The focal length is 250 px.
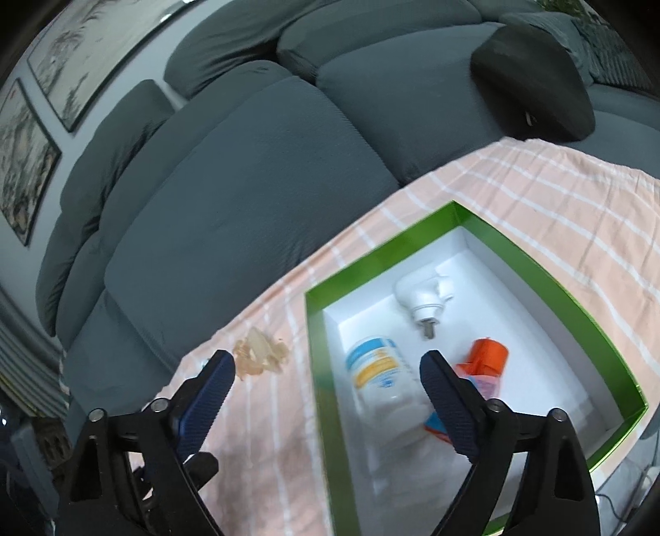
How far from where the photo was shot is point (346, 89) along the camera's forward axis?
378mm

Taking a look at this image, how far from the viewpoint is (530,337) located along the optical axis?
0.167 m

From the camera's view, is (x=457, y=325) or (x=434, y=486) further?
(x=457, y=325)

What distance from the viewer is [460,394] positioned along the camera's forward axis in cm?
7.3

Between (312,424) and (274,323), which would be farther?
(274,323)

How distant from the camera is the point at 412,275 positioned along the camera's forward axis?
234 millimetres

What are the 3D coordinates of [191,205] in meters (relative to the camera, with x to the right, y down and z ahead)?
(-0.245, -0.137, 0.394)

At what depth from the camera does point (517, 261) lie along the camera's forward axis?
0.167 metres

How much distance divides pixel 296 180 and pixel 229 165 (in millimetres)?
120

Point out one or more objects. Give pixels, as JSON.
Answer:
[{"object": "filled green box", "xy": [611, 363]}]

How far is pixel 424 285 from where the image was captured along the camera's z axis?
22.4 centimetres

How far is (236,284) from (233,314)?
0.068 meters

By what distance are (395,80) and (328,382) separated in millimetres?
509

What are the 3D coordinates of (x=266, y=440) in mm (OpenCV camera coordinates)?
(-77, 195, 265)

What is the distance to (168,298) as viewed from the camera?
0.446 m

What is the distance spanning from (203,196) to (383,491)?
478mm

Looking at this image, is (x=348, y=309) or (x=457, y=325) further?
(x=348, y=309)

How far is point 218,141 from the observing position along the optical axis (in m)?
0.377
